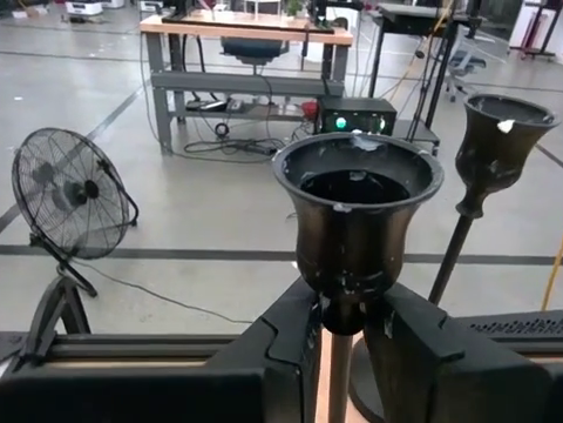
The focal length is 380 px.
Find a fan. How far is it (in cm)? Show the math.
Position in the image: (73, 200)
Edge pixels: (18, 149), (115, 246)
Apparent size = √((115 − 18)² + (246 − 149)²) = 137 px
True size ≈ 49.7 cm
Distance = focal length × true size ÷ apparent size = 380 × 49.7 ÷ 137 = 137.9 cm
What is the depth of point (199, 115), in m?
2.606
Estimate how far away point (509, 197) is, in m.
2.572
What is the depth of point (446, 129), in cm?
337.8
